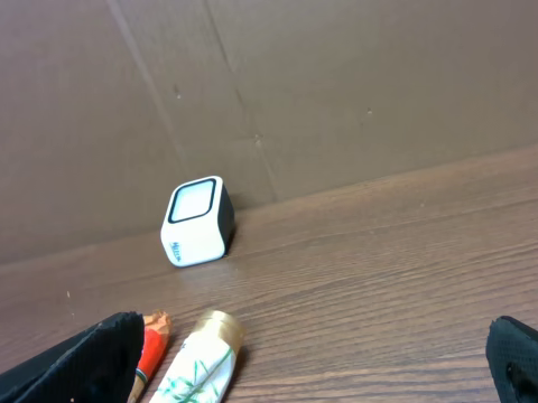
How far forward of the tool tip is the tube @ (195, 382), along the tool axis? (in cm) 12.6
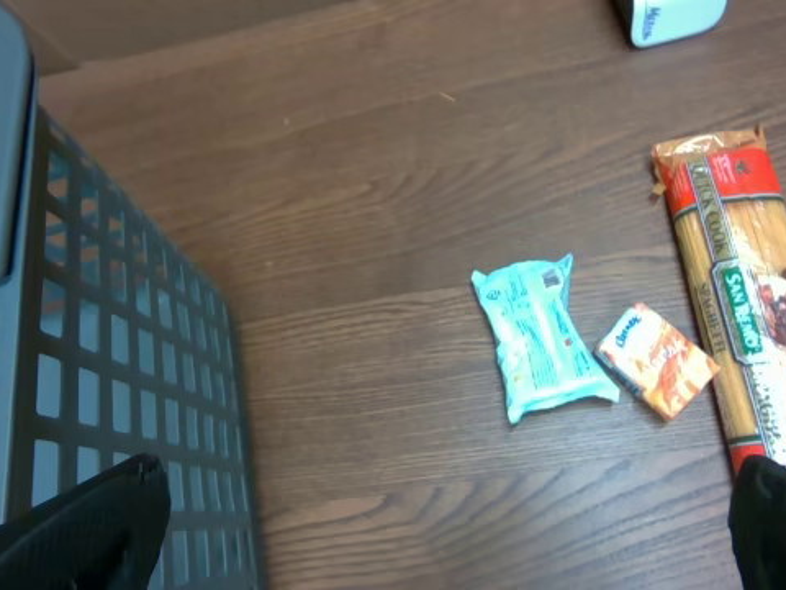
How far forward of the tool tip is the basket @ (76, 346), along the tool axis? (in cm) 13.2
